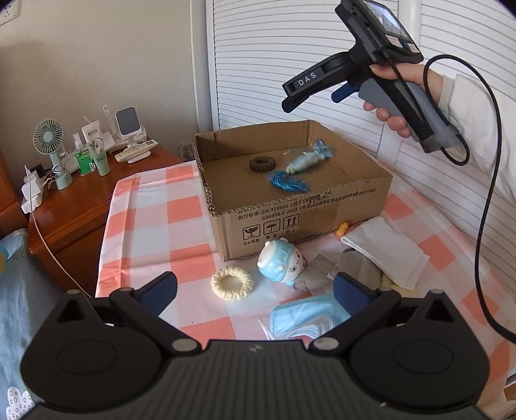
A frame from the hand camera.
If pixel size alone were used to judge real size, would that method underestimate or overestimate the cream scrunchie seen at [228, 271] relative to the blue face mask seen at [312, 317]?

Underestimate

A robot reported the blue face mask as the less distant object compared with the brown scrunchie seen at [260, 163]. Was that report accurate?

Yes

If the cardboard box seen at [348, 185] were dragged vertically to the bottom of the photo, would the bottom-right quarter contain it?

Yes

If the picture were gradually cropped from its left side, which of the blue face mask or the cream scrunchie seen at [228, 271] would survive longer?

The blue face mask

